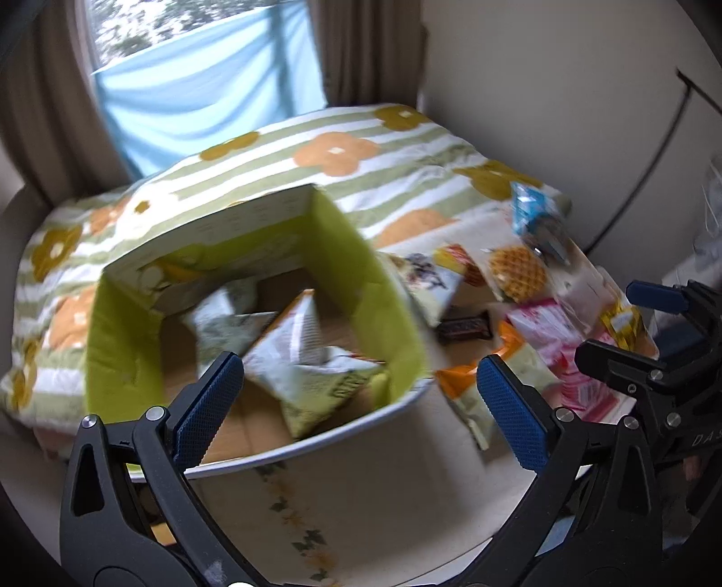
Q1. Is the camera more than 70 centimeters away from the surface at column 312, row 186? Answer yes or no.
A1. No

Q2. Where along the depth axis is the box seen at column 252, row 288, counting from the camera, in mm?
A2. Estimated at 343 millimeters.

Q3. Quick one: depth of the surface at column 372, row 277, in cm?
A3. Close to 26.2 centimeters.

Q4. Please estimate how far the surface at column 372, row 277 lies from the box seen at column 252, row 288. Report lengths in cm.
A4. Around 17.3 centimeters.

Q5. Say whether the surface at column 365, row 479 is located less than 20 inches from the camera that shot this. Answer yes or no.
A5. Yes

